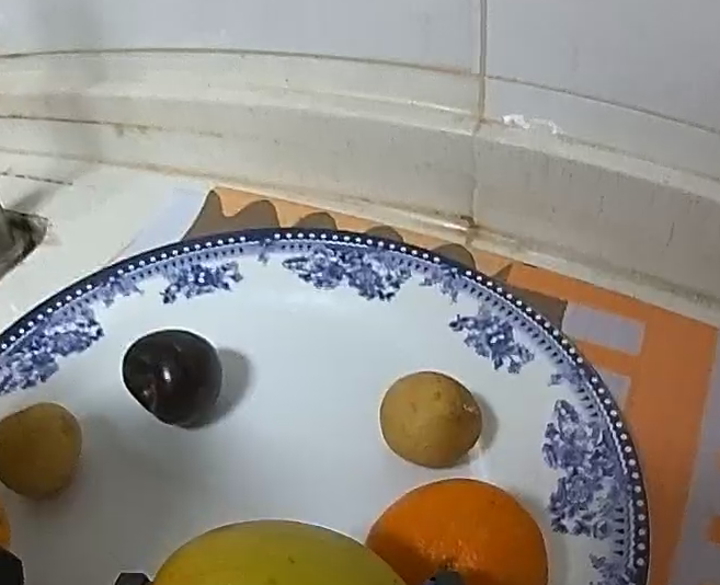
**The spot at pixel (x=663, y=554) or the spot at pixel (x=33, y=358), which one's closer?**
The spot at pixel (x=663, y=554).

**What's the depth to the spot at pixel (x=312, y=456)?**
18.7 cm.

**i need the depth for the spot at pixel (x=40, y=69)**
34.5 cm.

